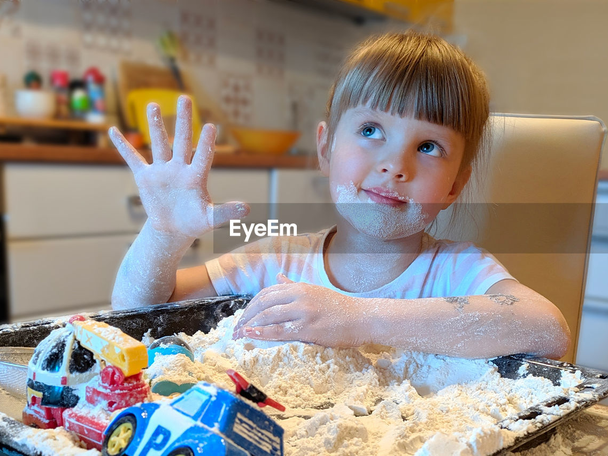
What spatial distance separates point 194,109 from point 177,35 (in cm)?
32

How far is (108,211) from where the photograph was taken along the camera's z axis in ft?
5.69

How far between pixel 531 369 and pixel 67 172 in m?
1.43

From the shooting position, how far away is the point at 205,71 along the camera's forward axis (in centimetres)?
238

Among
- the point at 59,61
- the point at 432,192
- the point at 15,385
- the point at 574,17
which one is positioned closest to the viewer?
the point at 15,385

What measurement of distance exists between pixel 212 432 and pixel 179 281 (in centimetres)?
49

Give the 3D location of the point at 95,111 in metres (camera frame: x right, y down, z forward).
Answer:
(-0.70, -0.39, 1.98)

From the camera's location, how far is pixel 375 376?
526 millimetres

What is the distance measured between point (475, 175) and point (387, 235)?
0.64 ft

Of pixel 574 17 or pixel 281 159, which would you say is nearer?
pixel 281 159

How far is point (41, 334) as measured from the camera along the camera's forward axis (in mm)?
563

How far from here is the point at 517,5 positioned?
8.43 feet

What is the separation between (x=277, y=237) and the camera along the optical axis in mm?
884

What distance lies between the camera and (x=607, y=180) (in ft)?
5.79

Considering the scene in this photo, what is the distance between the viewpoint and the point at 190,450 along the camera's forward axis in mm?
301

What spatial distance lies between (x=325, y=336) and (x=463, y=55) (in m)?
0.42

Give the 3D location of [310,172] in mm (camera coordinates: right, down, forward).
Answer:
(25, -195, 2055)

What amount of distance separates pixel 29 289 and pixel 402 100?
1.29m

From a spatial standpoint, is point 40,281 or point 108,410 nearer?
point 108,410

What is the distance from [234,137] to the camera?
2.41 m

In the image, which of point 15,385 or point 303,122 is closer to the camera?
point 15,385

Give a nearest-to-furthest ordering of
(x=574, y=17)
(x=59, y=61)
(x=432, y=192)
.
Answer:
(x=432, y=192) < (x=59, y=61) < (x=574, y=17)

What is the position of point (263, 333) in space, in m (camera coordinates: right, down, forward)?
(-0.04, 0.10, 0.56)
